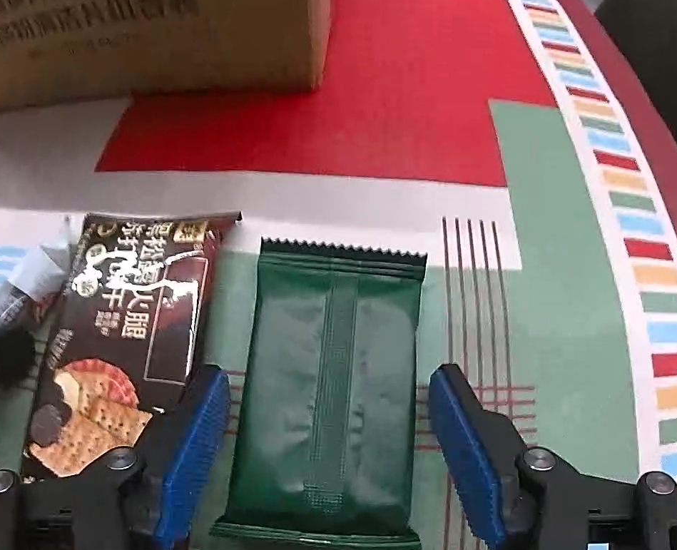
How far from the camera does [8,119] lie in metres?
0.193

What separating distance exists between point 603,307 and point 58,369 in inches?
7.10

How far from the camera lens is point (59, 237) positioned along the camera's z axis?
145mm

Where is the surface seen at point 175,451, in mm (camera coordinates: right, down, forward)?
(-33, 36, 81)

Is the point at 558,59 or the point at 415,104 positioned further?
the point at 558,59

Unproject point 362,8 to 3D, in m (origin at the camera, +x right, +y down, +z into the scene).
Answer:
(0.015, -0.161, 0.231)

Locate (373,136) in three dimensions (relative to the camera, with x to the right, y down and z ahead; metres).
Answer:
(0.015, -0.057, 0.175)

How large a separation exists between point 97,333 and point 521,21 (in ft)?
0.940

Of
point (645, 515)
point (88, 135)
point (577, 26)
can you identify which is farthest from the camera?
point (577, 26)

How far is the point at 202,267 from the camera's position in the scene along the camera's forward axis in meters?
0.129

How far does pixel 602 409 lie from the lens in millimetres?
119

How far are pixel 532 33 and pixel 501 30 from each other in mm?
23

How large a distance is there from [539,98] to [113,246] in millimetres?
201

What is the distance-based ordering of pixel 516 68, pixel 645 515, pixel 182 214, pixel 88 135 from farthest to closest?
pixel 516 68 → pixel 88 135 → pixel 182 214 → pixel 645 515

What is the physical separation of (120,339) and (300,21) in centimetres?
13.4

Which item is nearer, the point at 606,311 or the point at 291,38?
the point at 606,311

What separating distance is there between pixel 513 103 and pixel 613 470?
0.539 ft

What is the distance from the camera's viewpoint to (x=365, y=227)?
153 mm

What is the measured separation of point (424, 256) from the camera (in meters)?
0.136

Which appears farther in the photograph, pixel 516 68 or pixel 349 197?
pixel 516 68

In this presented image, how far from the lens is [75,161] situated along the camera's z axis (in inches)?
6.78

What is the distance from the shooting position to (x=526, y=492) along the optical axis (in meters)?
0.072

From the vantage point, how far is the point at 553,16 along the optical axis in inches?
9.35
